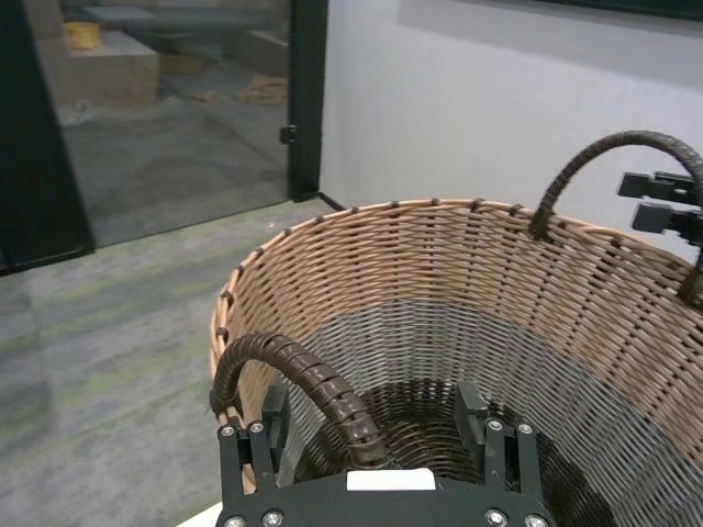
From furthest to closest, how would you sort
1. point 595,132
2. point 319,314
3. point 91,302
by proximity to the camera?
point 91,302
point 595,132
point 319,314

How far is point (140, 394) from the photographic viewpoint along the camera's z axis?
3.925ft

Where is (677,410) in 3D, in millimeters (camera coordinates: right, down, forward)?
(237, 102, 306)

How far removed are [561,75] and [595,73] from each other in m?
0.09

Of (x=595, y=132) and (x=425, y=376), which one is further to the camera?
(x=595, y=132)

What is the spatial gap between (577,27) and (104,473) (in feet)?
5.19

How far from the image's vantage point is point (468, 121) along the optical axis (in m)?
1.40

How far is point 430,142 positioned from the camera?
1553 millimetres

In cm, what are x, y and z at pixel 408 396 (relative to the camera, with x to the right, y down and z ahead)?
(6.2, 13.0, 43.3)

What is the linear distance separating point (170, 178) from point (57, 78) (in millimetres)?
513

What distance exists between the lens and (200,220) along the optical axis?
1972 millimetres

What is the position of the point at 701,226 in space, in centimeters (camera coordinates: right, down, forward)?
(23.5, -2.7, 28.3)

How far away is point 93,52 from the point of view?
4.653ft

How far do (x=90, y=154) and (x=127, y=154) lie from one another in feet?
0.42

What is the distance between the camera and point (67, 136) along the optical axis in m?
1.49

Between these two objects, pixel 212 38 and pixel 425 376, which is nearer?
pixel 425 376

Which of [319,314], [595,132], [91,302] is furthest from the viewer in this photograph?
[91,302]

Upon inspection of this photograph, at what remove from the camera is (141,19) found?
4.750 ft

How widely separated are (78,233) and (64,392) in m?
0.71

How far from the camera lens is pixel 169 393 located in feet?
3.96

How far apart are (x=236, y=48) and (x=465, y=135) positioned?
961mm

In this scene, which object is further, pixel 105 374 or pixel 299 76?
pixel 299 76

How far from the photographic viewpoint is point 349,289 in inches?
15.85
